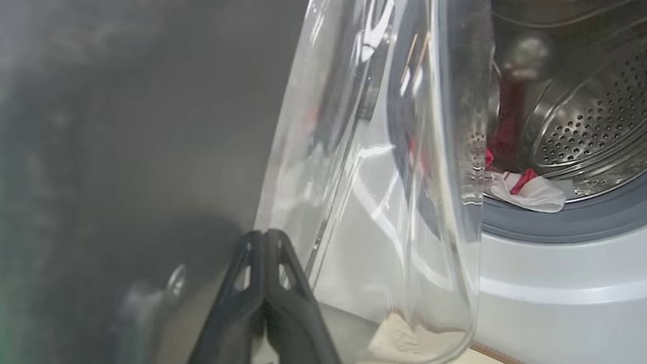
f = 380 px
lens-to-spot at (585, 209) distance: 50 cm
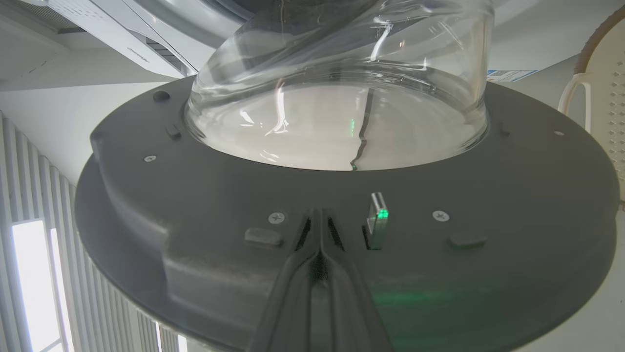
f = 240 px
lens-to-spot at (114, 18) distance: 27 cm
